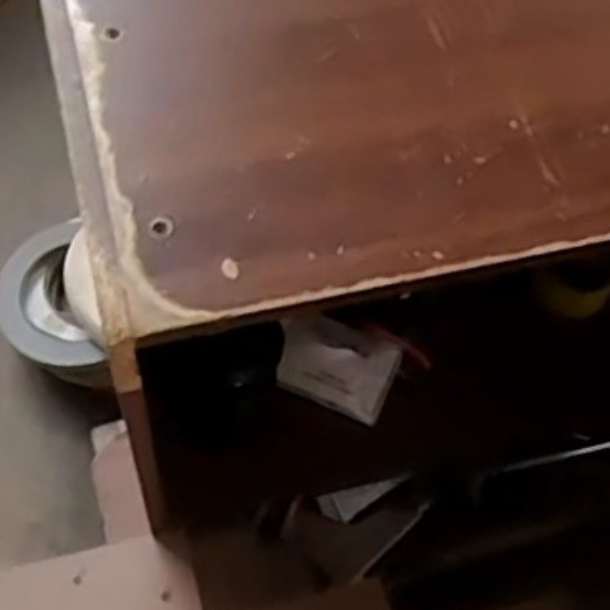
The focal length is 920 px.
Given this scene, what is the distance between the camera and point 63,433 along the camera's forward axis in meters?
1.48

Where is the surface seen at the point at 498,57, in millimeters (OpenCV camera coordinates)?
(153, -197, 735)

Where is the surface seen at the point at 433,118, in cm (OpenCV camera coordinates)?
(9.7, -14.2, 70.2)

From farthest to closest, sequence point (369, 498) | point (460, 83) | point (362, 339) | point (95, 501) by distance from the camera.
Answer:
1. point (95, 501)
2. point (369, 498)
3. point (362, 339)
4. point (460, 83)

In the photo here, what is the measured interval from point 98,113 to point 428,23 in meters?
0.28

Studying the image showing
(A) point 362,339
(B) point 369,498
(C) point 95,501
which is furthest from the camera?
(C) point 95,501

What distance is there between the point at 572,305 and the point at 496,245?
0.46 meters

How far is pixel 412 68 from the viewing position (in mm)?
725

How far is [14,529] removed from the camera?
4.537ft

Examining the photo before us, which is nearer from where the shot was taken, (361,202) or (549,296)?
(361,202)

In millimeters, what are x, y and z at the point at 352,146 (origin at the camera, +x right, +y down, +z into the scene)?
(35, -117, 678)

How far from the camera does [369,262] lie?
62.5cm

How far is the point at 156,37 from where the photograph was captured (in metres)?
0.71

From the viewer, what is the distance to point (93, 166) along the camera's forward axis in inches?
25.73

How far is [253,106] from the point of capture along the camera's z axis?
2.281 ft

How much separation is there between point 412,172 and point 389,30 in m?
0.14

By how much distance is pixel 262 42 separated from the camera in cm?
73.1

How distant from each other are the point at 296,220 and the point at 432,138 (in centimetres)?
12.9

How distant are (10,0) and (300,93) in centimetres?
132.8

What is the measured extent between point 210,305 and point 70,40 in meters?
0.26

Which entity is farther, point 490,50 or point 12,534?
point 12,534

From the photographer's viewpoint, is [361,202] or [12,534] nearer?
[361,202]

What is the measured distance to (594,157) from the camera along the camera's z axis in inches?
27.09
